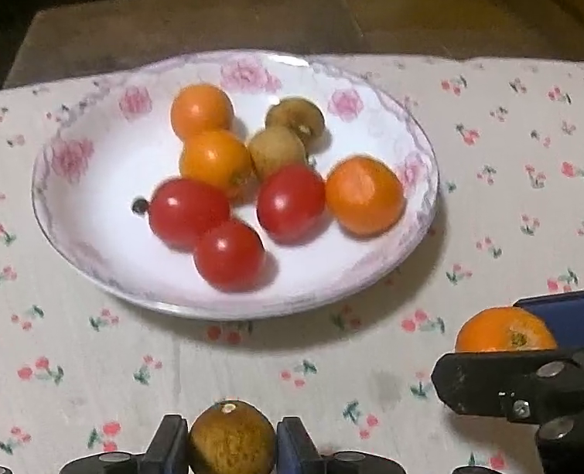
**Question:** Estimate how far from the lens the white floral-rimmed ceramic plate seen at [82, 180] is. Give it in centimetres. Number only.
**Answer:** 26.7

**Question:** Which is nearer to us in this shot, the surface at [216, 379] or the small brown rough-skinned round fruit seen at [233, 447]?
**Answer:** small brown rough-skinned round fruit seen at [233, 447]

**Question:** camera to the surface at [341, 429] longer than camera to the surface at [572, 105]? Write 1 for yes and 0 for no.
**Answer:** 0

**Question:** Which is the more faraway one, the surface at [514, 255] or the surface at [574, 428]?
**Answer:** surface at [514, 255]

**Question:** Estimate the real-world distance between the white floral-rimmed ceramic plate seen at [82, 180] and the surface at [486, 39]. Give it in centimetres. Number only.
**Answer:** 93.1

